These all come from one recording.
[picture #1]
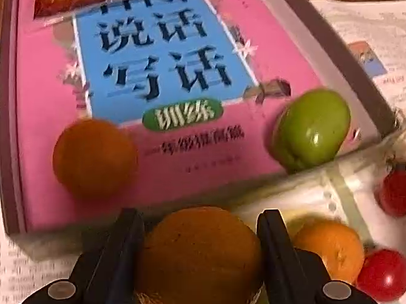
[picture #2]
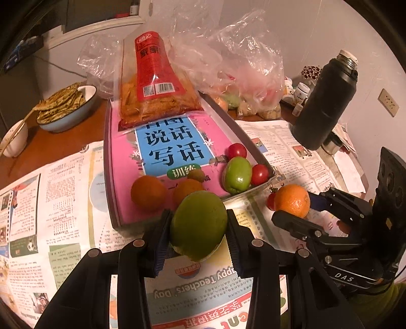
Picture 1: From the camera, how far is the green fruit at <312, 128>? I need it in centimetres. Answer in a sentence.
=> The green fruit at <312, 128> has a depth from the camera of 19.0 cm.
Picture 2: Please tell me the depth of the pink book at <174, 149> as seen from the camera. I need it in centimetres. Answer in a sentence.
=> The range from the camera to the pink book at <174, 149> is 25.1 cm.
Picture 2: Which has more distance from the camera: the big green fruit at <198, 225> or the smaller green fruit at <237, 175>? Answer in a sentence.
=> Seen from the camera, of the smaller green fruit at <237, 175> and the big green fruit at <198, 225> the further one is the smaller green fruit.
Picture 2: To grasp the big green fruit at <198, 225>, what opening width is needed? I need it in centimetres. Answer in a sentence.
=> The big green fruit at <198, 225> has a width of 3.6 cm.
